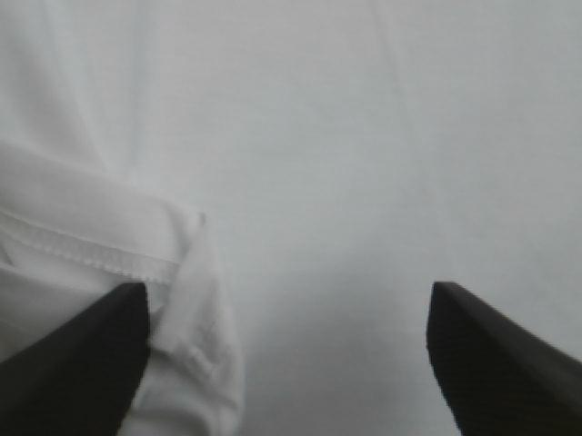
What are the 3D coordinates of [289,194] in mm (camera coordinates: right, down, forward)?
(1, 0, 149)

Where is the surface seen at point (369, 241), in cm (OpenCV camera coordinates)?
(2.8, 1.6, 15.4)

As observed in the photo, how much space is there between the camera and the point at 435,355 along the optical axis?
0.115 metres

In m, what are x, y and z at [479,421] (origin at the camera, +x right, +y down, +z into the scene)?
(0.039, 0.047, 0.093)

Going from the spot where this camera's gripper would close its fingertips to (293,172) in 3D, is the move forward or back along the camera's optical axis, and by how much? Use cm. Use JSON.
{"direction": "forward", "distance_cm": 3.0}

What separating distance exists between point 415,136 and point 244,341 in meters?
0.091

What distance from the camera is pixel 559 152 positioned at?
0.172 m

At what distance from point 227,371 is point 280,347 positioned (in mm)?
18

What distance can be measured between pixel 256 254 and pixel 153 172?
4.2 centimetres

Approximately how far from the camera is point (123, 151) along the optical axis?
140 millimetres

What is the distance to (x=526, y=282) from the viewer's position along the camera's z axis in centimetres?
16.4

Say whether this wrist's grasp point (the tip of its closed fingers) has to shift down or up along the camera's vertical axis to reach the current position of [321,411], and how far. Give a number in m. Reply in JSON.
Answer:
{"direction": "down", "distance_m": 0.038}

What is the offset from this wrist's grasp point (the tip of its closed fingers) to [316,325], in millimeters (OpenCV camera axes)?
(8, 11, 27)

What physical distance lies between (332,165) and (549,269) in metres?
0.090

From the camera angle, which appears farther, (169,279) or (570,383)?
(169,279)

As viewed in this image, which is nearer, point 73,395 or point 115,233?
point 73,395

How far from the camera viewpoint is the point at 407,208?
0.157 metres

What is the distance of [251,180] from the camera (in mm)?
147

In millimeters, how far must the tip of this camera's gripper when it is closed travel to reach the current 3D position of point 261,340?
29

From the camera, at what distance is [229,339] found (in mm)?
142

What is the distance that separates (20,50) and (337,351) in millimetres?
136

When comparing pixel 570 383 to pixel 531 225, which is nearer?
pixel 570 383

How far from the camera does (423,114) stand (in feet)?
0.531

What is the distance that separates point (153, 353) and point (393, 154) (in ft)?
0.331

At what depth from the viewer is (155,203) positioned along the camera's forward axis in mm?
141
